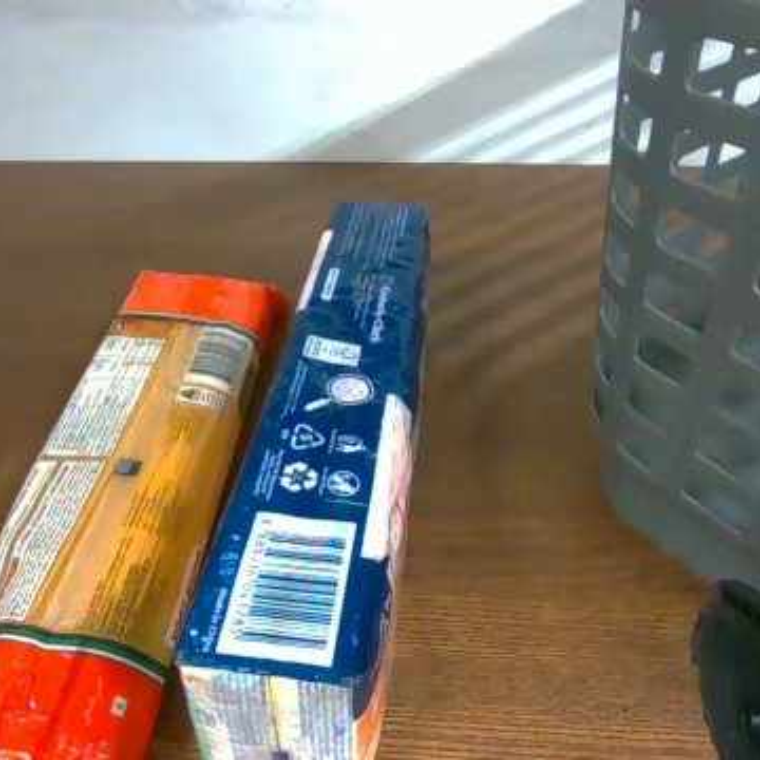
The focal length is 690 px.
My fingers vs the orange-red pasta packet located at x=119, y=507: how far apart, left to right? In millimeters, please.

Left: 95 mm.

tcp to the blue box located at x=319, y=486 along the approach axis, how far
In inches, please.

4.4 in.

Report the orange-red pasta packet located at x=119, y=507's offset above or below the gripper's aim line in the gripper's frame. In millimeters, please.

Down: 88 mm.

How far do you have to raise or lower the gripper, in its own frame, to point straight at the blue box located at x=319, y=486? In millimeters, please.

Down: 55 mm.

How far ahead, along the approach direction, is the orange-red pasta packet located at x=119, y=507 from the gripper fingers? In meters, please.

0.146 m.

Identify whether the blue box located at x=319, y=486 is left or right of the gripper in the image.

Left.

